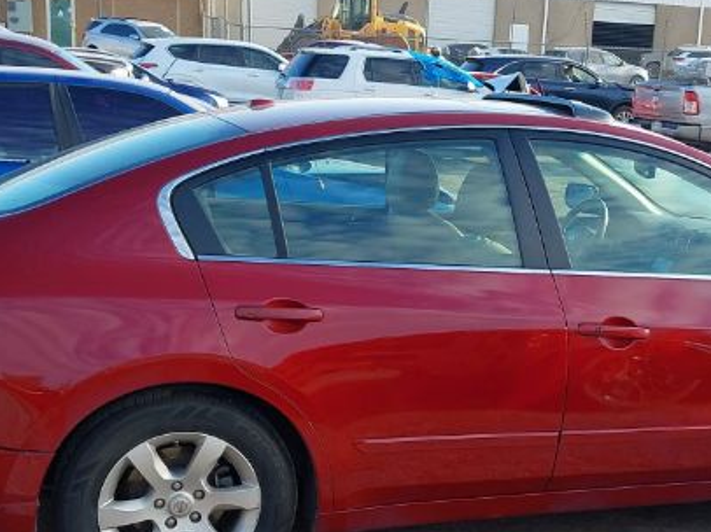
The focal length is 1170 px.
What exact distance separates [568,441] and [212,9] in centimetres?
4759

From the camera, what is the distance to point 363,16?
41.7m

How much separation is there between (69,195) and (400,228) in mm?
1071

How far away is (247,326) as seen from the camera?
3679mm

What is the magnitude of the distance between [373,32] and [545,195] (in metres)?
34.3

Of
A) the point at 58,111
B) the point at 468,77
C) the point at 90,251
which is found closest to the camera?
the point at 90,251

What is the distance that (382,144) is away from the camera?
4036 mm

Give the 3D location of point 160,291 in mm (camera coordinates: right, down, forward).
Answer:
(-596, 80, 3641)

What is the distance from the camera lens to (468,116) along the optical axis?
4172 mm

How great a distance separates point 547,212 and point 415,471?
1.01m

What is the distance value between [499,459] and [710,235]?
1.16m

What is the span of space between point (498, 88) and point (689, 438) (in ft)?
59.7

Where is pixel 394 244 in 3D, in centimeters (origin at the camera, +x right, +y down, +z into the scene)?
(13, -7, 393)

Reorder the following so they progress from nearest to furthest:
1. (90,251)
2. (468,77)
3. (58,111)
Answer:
1. (90,251)
2. (58,111)
3. (468,77)

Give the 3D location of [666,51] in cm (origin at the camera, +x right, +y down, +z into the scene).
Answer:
(1531, -1054, 5791)

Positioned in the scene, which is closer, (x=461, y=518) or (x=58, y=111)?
(x=461, y=518)

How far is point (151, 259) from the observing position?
12.1ft

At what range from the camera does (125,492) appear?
3713 mm

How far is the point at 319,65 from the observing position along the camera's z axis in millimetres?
19212

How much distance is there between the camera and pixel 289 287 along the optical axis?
12.3 feet

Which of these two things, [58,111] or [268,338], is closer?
[268,338]

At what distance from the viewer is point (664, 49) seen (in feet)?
197

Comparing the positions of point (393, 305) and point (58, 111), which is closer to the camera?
point (393, 305)
